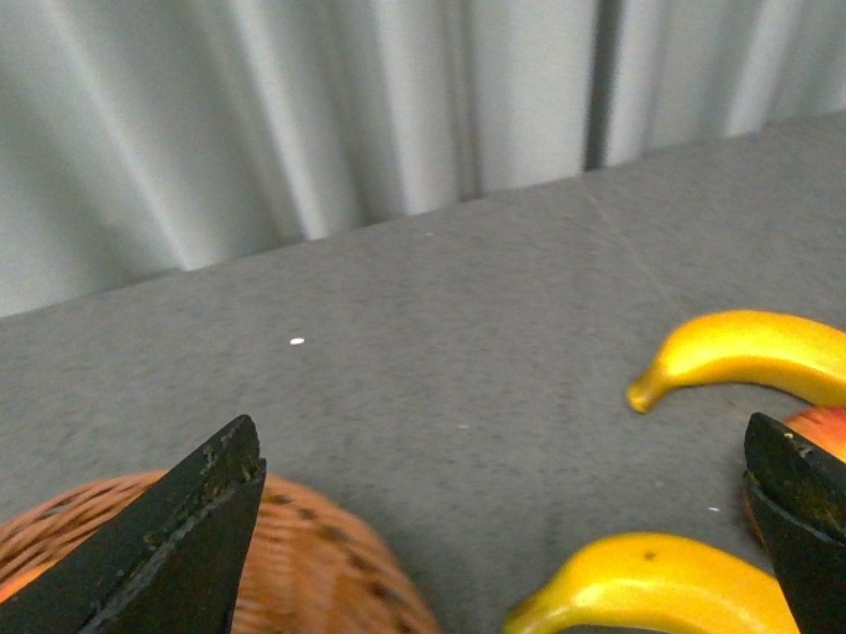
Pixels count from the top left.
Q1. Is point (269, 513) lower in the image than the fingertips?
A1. yes

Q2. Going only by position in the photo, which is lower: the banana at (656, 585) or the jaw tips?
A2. the banana at (656, 585)

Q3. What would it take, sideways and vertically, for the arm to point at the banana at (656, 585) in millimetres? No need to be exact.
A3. right 80 millimetres; down 149 millimetres

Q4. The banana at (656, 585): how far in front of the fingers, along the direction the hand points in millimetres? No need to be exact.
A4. approx. 68 millimetres

